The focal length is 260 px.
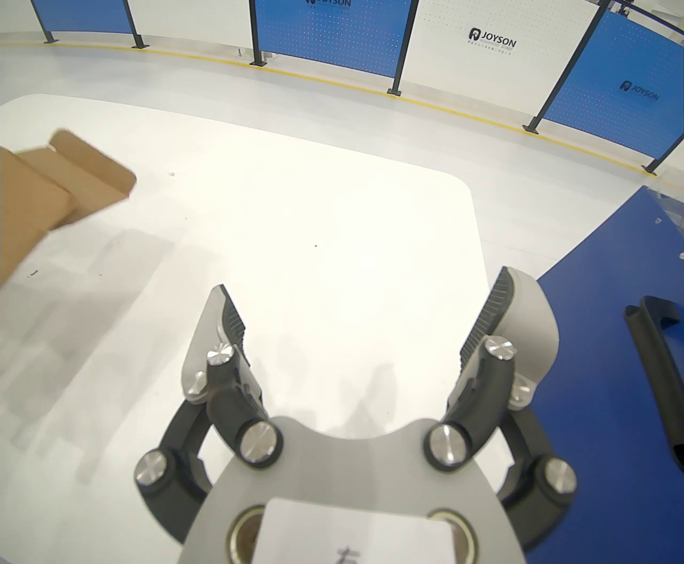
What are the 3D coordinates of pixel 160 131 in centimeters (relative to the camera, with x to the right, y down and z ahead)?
(-34.8, -25.4, 43.6)

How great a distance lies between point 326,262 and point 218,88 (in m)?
2.81

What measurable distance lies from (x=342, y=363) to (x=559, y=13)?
3.22m

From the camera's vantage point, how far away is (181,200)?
341mm

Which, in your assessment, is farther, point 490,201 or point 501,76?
point 501,76

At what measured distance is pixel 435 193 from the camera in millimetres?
446

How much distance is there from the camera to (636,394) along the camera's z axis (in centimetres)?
20.0

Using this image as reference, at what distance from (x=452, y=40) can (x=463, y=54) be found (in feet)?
0.53

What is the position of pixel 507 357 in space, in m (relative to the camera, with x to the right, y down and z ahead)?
(0.043, 0.024, 0.071)

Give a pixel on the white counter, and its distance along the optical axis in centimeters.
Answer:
[332, 214], 37.0 centimeters

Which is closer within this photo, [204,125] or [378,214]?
[378,214]

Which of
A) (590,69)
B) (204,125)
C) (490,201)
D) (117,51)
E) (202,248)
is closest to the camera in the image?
(202,248)

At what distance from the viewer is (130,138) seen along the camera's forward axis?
1.347 ft

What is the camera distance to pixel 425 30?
2257mm

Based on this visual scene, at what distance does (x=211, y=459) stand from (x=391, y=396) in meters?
0.15

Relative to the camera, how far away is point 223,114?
196.8 centimetres

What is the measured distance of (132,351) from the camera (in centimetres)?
21.7

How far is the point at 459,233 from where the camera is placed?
38.8cm
